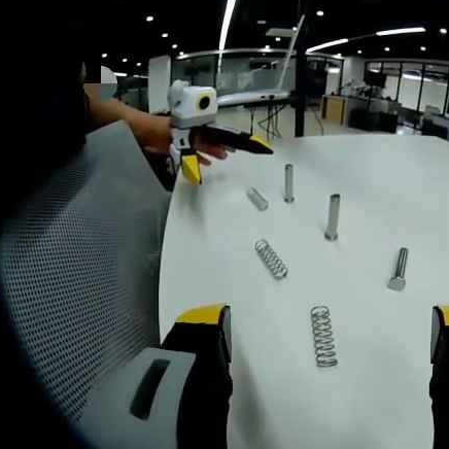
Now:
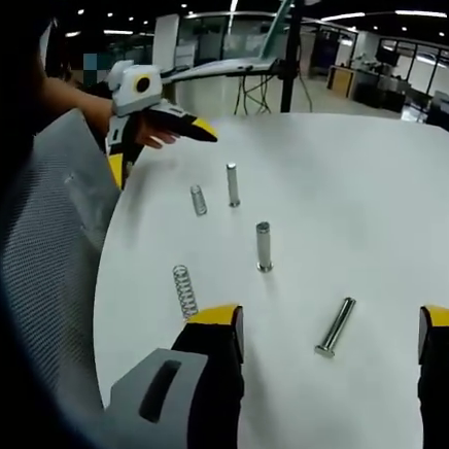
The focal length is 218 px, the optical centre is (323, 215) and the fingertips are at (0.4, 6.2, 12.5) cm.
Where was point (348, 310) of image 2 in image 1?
[405, 255]
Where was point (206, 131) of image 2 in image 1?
[262, 144]
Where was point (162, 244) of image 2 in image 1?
[233, 232]
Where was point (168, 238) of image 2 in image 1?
[238, 227]
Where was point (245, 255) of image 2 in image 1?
[310, 232]
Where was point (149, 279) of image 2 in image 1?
[229, 258]
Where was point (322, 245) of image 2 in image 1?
[369, 222]
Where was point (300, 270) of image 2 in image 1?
[358, 237]
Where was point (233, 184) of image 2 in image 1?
[289, 183]
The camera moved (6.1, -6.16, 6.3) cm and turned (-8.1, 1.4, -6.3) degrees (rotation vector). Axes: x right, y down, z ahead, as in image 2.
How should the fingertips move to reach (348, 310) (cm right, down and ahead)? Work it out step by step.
In image 1: (405, 255)
Lens distortion: small
Without the rotation = (405, 255) rotated by (8.1, -1.4, 6.3) degrees = (394, 232)
Disparity in y = 232 - 310 = -78 px
Pixels from centre = 232 - 215 = 17 px
Depth = (focal length * move down - pixels from centre * move ahead) / disparity = (218 * (-6.16) - 17 * 6.3) / (-78) = (-1342.88 - 107.1) / (-78) = -1449.98 / (-78) = 18.6 cm
Right of the camera: about 2.3 cm
Down from the camera: about 8.7 cm
From the fingertips = (right, down, depth) - fingertips = (2.3, 8.7, 18.6) - (0.4, 6.2, 12.5) = (1.9, 2.5, 6.1) cm
Is that point where the fingertips would close? no
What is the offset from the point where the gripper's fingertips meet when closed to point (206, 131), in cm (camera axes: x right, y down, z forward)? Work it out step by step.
In image 1: (262, 144)
Lens distortion: too large to triangulate
Depth by eye: about 24.8 cm
Right of the camera: about -15.7 cm
Down from the camera: about -11.3 cm
From the fingertips = (right, down, depth) - fingertips = (-15.7, -11.3, 24.8) - (0.4, 6.2, 12.5) = (-16.1, -17.5, 12.3) cm
Is that point where the fingertips would close? no
